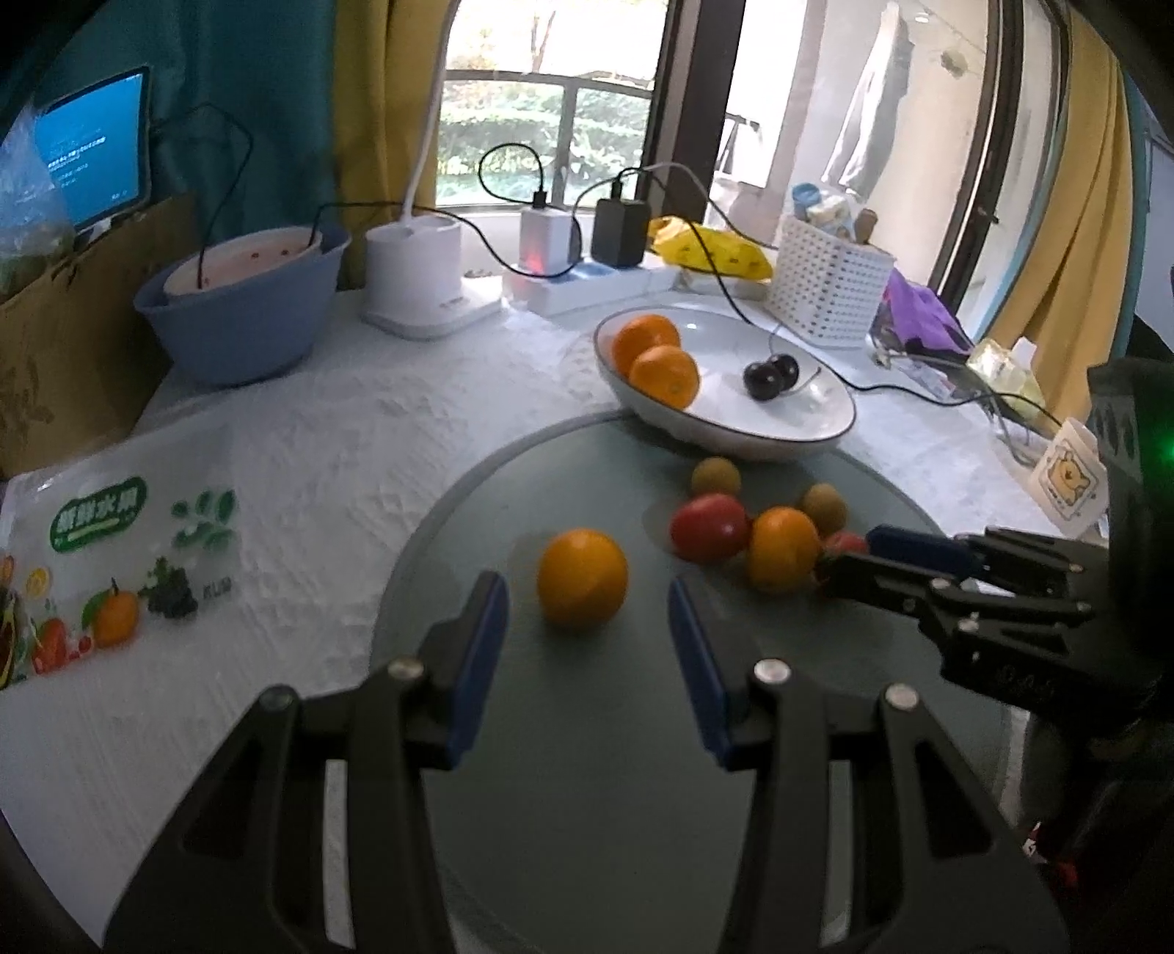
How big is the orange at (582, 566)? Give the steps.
True size ≈ 3.6 cm
Edge pixels: (582, 528), (582, 632)
Size in the image = 632 − 528 = 104 px
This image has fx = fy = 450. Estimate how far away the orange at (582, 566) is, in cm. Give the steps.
Depth = focal length × true size ÷ size in the image = 450 × 3.6 ÷ 104 = 15.6 cm
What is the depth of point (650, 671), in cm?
14.9
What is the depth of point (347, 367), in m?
0.267
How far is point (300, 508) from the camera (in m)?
0.178
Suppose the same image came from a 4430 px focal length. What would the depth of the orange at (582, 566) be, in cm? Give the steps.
Depth = focal length × true size ÷ size in the image = 4430 × 3.6 ÷ 104 = 153.3 cm
